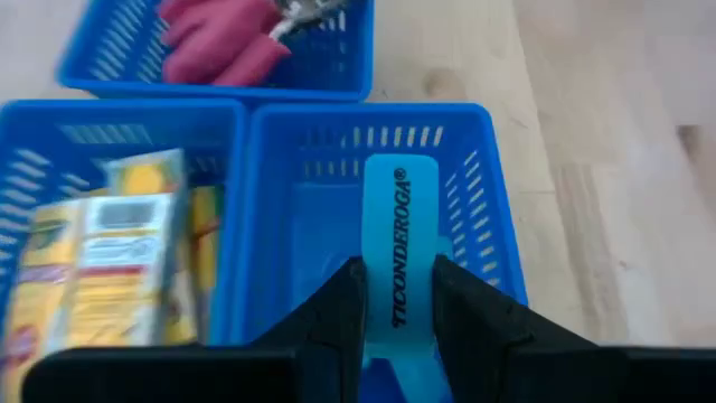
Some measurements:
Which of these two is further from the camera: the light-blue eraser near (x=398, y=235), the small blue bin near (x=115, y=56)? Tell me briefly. The small blue bin.
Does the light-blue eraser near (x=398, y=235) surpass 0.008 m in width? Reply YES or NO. YES
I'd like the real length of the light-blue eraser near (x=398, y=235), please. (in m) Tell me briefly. Best guess, 0.05 m.
